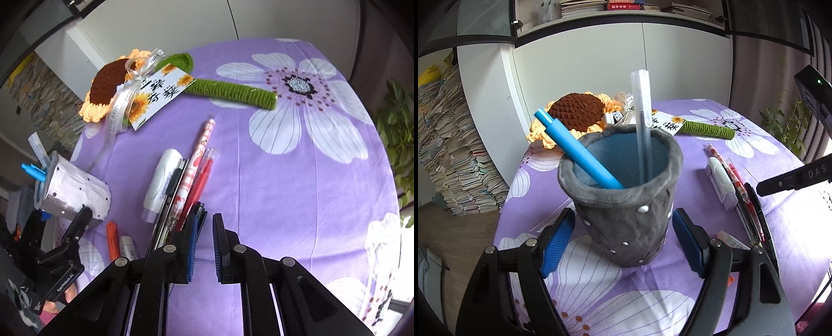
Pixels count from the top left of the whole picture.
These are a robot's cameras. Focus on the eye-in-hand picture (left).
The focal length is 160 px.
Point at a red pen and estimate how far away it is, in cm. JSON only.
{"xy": [201, 181], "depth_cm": 15.2}
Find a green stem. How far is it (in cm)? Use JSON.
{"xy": [233, 90], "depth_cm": 17.4}
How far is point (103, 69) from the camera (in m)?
0.23
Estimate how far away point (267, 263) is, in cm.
6.5
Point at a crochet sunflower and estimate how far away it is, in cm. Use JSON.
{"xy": [103, 85], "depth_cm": 22.7}
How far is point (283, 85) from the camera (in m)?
0.18
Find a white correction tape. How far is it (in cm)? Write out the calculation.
Pixel: (161, 181)
Edges: (145, 221), (174, 149)
Apparent size = √((174 - 145)² + (221 - 149)²) = 78 px
True size ≈ 7.8 cm
Depth = focal length × true size / apparent size = 160 × 7.8 / 78 = 16.0 cm
